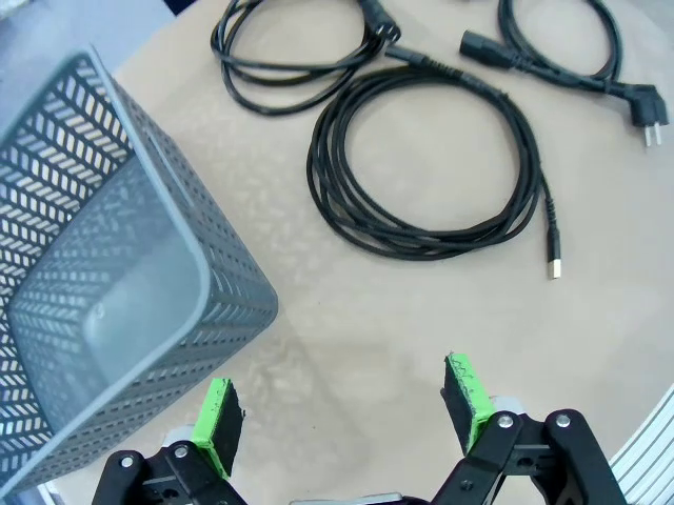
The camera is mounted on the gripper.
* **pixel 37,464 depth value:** 143 millimeters.
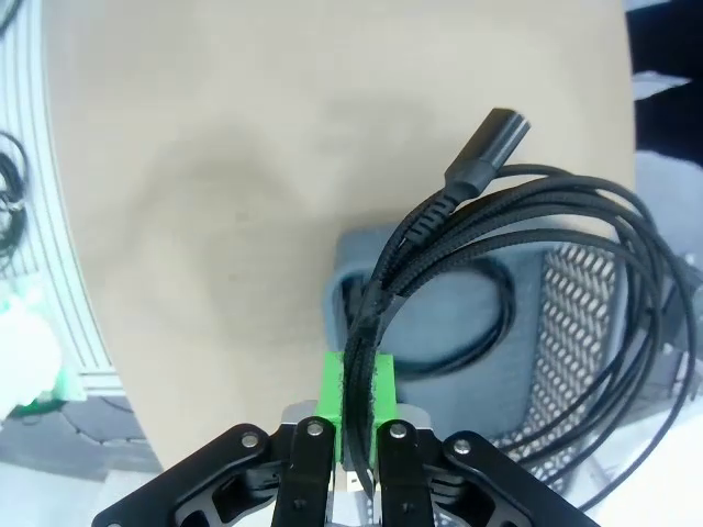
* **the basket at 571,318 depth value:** 325 millimeters.
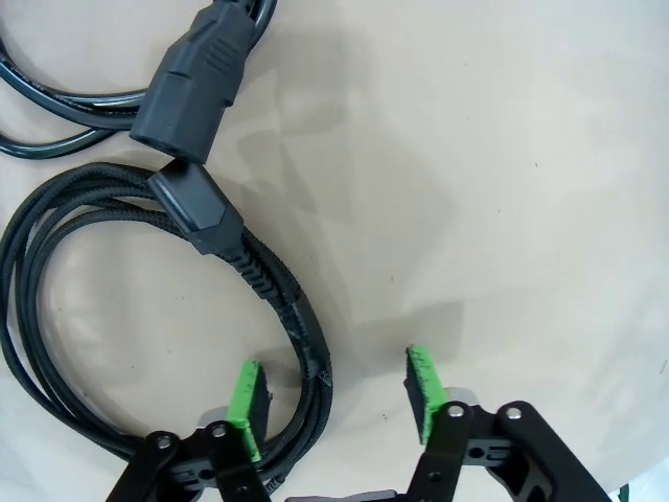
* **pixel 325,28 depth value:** 115 millimeters.
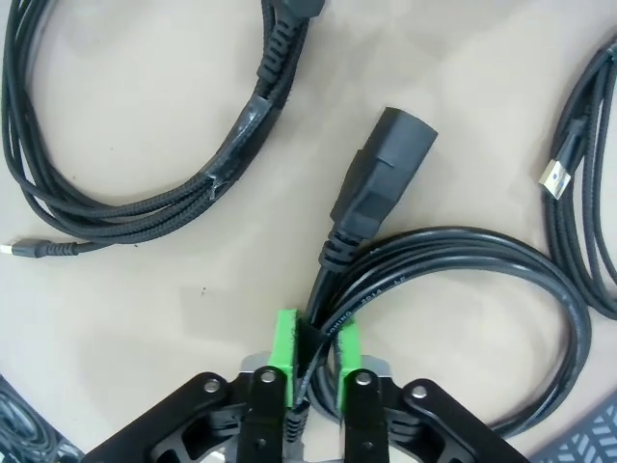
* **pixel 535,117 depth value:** 117 millimeters.
